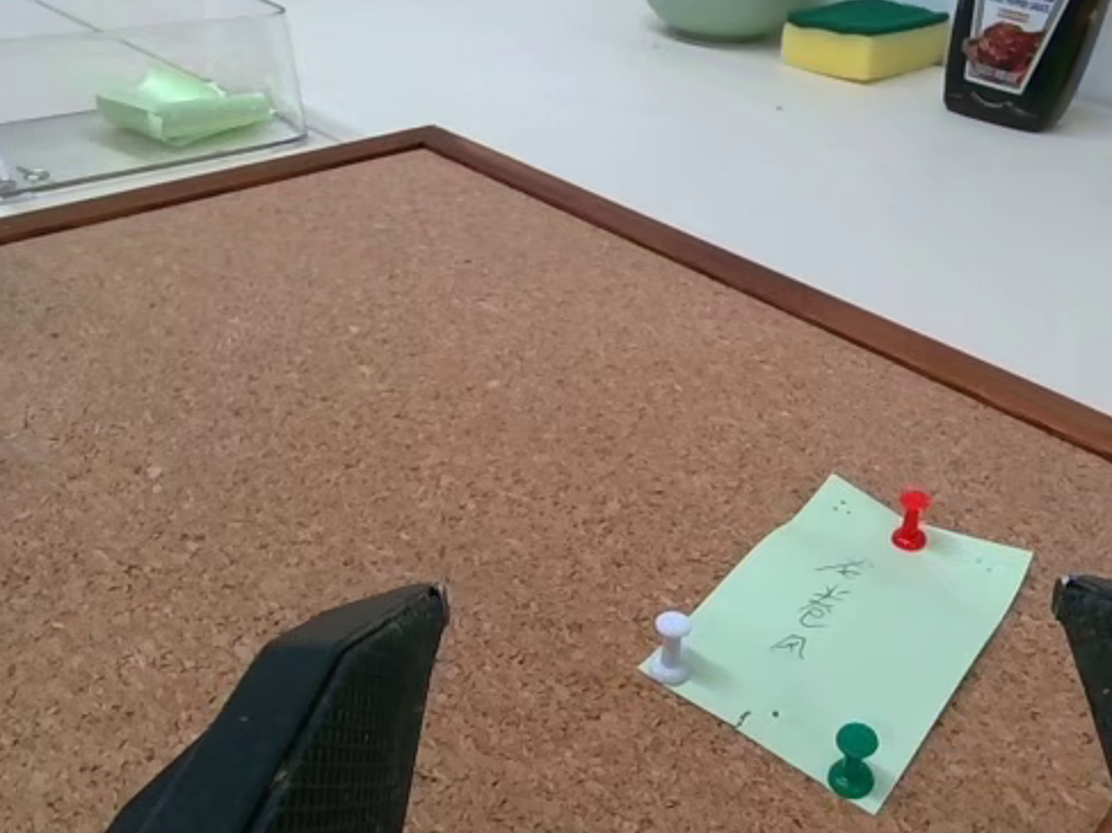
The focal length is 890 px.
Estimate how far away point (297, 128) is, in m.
0.435
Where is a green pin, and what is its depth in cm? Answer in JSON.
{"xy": [848, 779], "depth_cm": 15.2}
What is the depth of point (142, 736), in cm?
15.3
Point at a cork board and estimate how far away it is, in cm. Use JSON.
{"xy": [240, 414], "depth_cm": 22.8}
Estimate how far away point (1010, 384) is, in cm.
25.9
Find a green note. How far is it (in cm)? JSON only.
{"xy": [834, 631], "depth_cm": 17.7}
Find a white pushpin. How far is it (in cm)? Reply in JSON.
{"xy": [670, 626], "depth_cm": 16.3}
